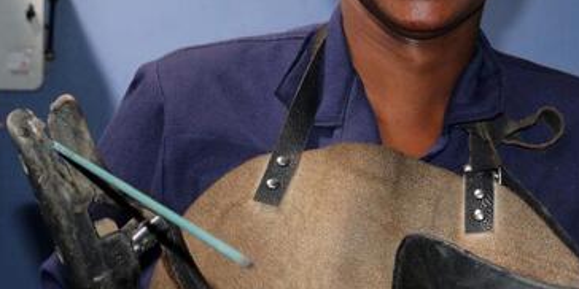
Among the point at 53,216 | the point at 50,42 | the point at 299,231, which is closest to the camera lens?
the point at 53,216

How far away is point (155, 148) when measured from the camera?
1735 mm

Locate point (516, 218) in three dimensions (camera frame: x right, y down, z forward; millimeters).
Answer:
(247, 81, 1684)

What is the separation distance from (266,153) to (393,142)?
15cm

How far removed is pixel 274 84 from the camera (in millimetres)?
1757

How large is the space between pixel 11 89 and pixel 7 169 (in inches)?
6.8

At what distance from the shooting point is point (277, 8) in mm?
3320

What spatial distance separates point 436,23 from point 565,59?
5.62 ft

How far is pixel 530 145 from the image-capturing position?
1.74 meters

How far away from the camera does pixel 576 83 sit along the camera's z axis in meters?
1.84

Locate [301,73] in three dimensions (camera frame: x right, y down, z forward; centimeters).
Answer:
(1, -8, 175)

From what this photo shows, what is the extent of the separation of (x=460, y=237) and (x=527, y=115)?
0.20 meters

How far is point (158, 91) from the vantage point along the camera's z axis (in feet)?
5.75

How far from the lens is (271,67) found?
5.82ft

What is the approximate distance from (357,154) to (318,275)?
0.14 metres

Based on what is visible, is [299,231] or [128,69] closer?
[299,231]

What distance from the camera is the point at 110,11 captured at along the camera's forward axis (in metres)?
3.32

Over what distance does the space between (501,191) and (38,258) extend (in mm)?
1862

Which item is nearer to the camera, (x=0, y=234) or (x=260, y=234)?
(x=260, y=234)

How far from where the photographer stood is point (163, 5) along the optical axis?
3.31 metres

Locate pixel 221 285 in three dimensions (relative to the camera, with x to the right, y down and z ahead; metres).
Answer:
(-0.07, 0.15, 1.65)

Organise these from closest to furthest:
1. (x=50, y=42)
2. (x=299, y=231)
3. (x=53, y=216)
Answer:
(x=53, y=216) → (x=299, y=231) → (x=50, y=42)
